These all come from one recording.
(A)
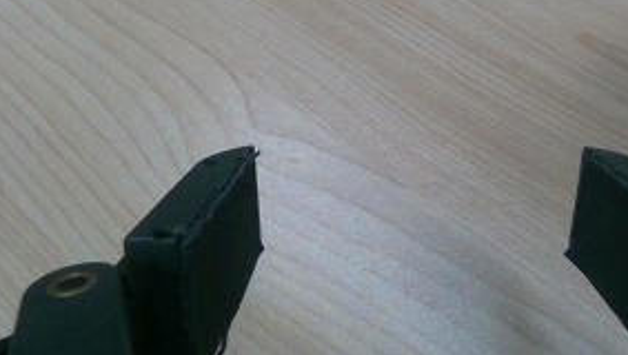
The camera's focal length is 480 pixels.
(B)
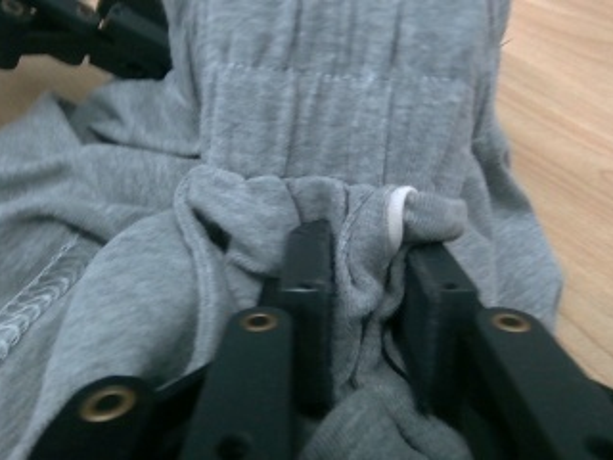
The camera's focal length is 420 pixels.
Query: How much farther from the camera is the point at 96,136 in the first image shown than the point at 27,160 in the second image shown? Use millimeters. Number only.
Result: 37
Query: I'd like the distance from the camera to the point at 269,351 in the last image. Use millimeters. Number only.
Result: 64
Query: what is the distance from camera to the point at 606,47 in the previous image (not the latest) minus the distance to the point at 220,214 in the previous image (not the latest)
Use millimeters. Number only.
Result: 87
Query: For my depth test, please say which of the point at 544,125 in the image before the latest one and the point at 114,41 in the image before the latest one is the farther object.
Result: point at 114,41 in the image before the latest one
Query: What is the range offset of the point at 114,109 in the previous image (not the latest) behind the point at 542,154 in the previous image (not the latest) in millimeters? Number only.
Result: 41
